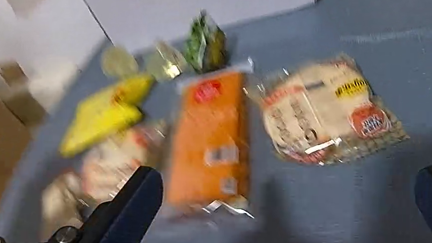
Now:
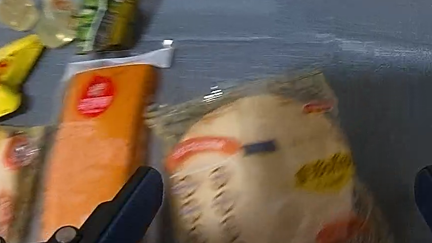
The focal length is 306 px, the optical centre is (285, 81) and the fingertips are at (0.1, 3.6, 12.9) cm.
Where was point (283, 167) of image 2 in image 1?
[328, 91]
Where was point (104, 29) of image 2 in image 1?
[206, 56]
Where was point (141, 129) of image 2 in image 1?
[241, 102]
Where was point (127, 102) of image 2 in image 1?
[230, 91]
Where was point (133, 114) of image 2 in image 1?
[236, 95]
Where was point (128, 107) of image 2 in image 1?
[232, 93]
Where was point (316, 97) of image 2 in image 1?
[341, 60]
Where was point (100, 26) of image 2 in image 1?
[204, 54]
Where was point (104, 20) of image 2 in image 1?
[206, 50]
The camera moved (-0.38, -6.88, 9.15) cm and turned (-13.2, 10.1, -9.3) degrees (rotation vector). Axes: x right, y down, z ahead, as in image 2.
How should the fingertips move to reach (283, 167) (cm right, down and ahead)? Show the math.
In image 1: (328, 91)
Lens distortion: small
Without the rotation = (328, 91) rotated by (13.2, -10.1, 9.3) degrees = (278, 23)
Disparity in y = 23 − 167 = -144 px
Pixels from centre = 23 − 81 = -58 px
Depth = (focal length × move down − pixels from centre × move ahead) / disparity = (306 × (-6.88) − (-58) × 9.15) / (-144) = (-2105.28 − (-530.7)) / (-144) = -1574.58 / (-144) = 10.9 cm
Right of the camera = (x − centre x) × depth / focal length = (283 − 285) × 10.9 / 306 = -0.1 cm
Down from the camera = (y − centre y) × depth / focal length = (167 − 81) × 10.9 / 306 = 3.1 cm
From the fingertips = (right, down, depth) − fingertips = (-0.1, 3.1, 10.9) − (0.1, 3.6, 12.9) = (-0.2, -0.5, -2.0) cm
Would closing now pinch that exact spot? yes
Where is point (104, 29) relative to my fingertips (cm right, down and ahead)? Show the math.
In image 1: (206, 56)
Lens distortion: too large to triangulate
Depth by eye ≈ 15.3 cm
Right of the camera ≈ -10.5 cm
Down from the camera ≈ -3.0 cm
From the fingertips = (right, down, depth) − fingertips = (-10.5, -3.0, 15.3) − (0.1, 3.6, 12.9) = (-10.6, -6.6, 2.4) cm
Would closing now pinch that exact spot? no
